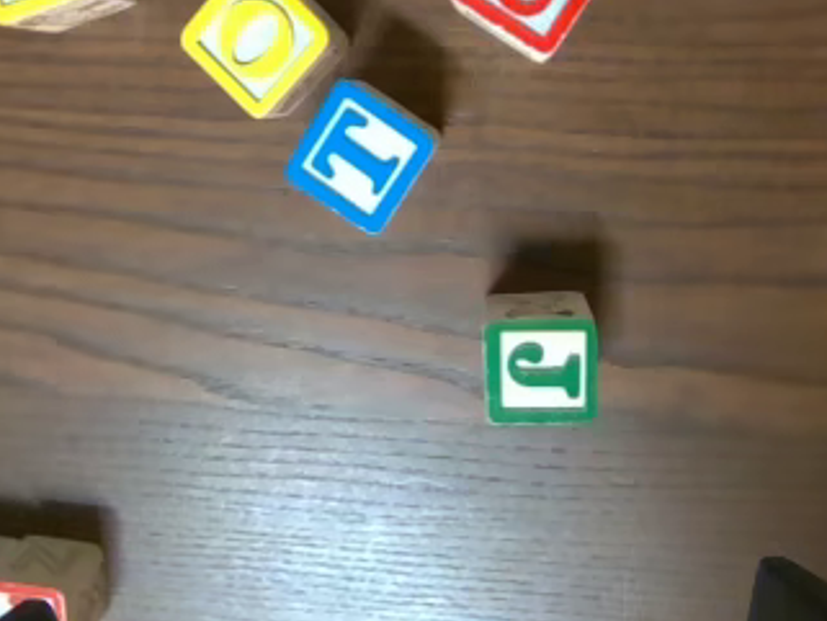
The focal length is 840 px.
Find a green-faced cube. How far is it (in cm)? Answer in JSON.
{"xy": [537, 323], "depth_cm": 22.4}
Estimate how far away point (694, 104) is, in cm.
23.1
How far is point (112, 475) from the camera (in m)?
0.290
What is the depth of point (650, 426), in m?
0.259
